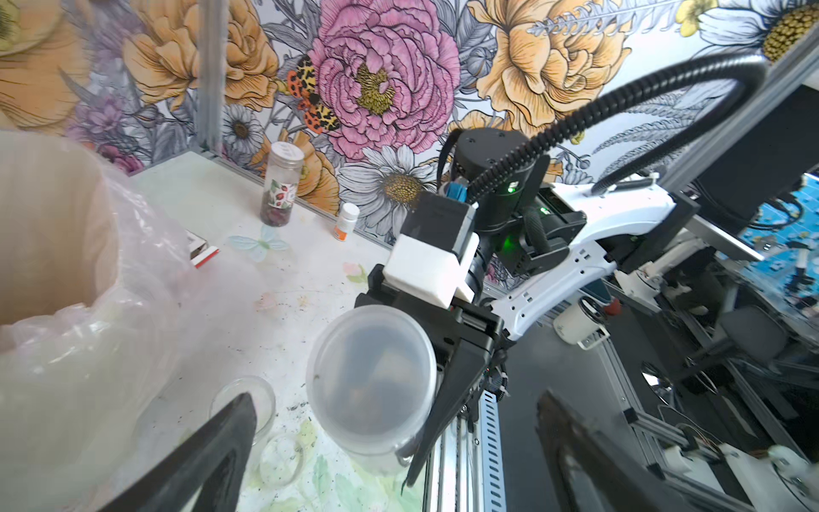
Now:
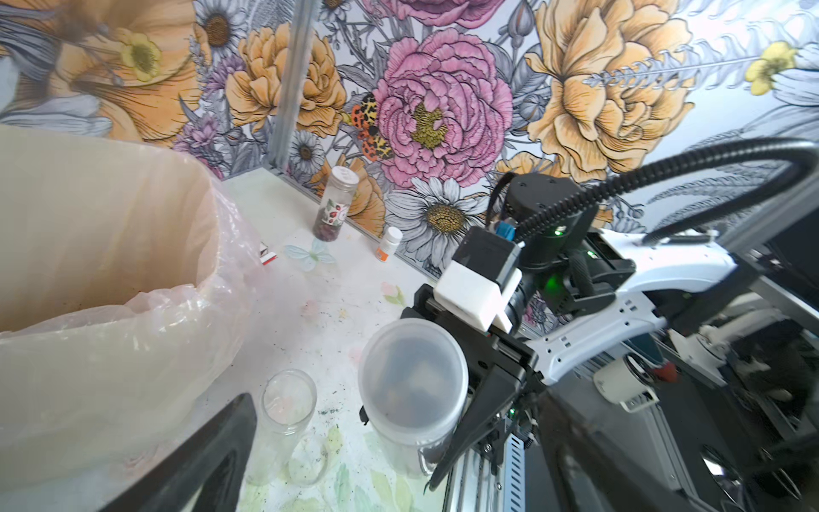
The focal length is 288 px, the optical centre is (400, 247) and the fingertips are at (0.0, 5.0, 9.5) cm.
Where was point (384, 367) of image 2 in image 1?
[342, 363]
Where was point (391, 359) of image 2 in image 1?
[349, 353]
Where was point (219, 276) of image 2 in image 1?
[123, 288]
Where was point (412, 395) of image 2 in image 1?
[379, 387]
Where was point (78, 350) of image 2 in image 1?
out of view
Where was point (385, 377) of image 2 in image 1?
[344, 374]
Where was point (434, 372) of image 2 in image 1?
[398, 357]
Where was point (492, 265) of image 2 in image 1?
[446, 233]
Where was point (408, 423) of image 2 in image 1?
[375, 426]
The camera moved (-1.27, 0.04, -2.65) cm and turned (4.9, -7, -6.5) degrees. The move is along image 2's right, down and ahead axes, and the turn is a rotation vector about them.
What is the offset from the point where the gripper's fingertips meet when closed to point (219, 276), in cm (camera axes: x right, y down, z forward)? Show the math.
In image 1: (123, 288)
Lens distortion: small
With the camera's turn undone = (123, 288) rotated by (-4.9, 7, 6.5) degrees = (178, 281)
Shift in x = 178 − 219 = -41 px
Pixels from centre = 178 − 400 = -222 px
Depth = (focal length × move right − pixels from centre × move ahead) ÷ shift = (288 × (-1.27) − (-222) × (-2.65)) ÷ (-41) = (-365.76 − 588.3) ÷ (-41) = -954.06 ÷ (-41) = 23.3 cm
Right of the camera ≈ -14.7 cm
Down from the camera ≈ 2.2 cm
Offset = (right, down, depth) − fingertips = (-14.7, 2.2, 23.3) − (0.0, 5.0, 9.5) = (-14.7, -2.8, 13.8) cm
Is that point where the fingertips would close? no
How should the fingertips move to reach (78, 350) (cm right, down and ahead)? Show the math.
In image 1: out of view, so can't triangulate
Depth ≈ 16.8 cm
Right of the camera ≈ -18.9 cm
Down from the camera ≈ 5.6 cm
Offset = (right, down, depth) − fingertips = (-18.9, 5.6, 16.8) − (0.0, 5.0, 9.5) = (-18.9, 0.6, 7.3) cm
Is that point where the fingertips would close? no
